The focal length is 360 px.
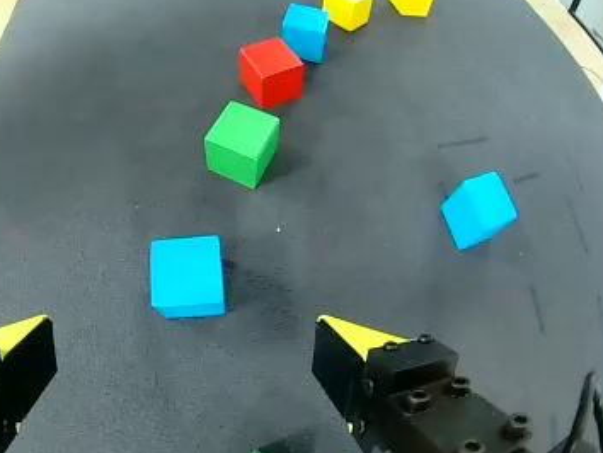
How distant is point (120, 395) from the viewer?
0.462 ft

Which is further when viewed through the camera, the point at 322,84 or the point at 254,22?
the point at 254,22

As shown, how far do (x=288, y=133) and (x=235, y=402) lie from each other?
0.151m

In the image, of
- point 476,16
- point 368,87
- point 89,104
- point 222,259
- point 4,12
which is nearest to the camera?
point 222,259

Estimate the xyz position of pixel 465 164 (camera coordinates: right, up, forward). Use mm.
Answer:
(114, 38, 224)

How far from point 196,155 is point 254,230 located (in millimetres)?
57

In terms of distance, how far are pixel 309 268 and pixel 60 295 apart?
129 millimetres

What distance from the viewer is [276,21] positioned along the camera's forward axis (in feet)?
0.846

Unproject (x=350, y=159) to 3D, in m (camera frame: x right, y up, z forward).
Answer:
(0.030, 0.039, 0.211)

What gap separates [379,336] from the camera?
0.095m

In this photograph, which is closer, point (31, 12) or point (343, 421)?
point (343, 421)

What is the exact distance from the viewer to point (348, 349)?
90 millimetres

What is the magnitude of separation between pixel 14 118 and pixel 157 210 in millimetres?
144

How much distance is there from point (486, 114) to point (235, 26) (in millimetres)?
210

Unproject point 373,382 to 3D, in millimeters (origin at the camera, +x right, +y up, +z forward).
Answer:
(18, -35, 77)

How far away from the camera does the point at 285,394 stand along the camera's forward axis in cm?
15.5

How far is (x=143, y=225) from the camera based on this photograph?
176mm

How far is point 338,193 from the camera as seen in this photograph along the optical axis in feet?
0.657

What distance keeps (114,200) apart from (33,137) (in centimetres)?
8.7

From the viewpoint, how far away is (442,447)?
0.172 feet

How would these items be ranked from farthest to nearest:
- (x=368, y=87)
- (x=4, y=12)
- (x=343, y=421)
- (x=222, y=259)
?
(x=4, y=12) > (x=368, y=87) > (x=222, y=259) > (x=343, y=421)

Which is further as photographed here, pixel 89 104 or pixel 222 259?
pixel 89 104

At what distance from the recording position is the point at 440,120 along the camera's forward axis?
0.237 m
